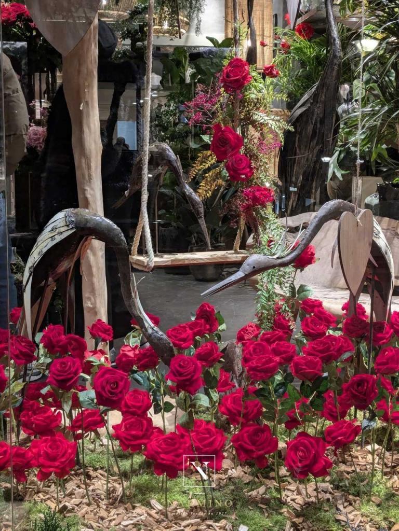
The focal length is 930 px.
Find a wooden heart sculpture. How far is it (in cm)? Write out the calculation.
Pixel: (355, 246)
Edges: (351, 292), (362, 210)
Size in pixels = √((362 − 351)² + (292 − 210)²) = 83 px
Physical size ≈ 27.6 cm
Distance from the camera = focal length × physical size / size in pixels = 930 × 27.6 / 83 = 309.3 cm
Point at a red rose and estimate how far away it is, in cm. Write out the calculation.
Pixel: (329, 348)
Edges: (302, 351), (353, 345)
Size in pixels = √((353 − 302)² + (351 − 345)²) = 51 px
Physical size ≈ 16.3 cm
Distance from the camera = focal length × physical size / size in pixels = 930 × 16.3 / 51 = 297.2 cm
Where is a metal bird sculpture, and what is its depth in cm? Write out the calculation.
Pixel: (290, 257)
Edges: (202, 293), (392, 262)
Size in pixels = √((392 − 202)² + (293 − 262)²) = 193 px
Physical size ≈ 66.4 cm
Distance from the camera = focal length × physical size / size in pixels = 930 × 66.4 / 193 = 320.0 cm
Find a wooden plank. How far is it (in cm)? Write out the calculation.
Pixel: (191, 259)
Edges: (130, 262), (248, 255)
Size in pixels = √((248 − 130)² + (262 − 255)²) = 118 px
Physical size ≈ 43.6 cm
Distance from the camera = focal length × physical size / size in pixels = 930 × 43.6 / 118 = 343.6 cm
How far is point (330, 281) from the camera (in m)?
3.730
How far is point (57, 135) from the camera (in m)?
3.263
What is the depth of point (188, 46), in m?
3.289
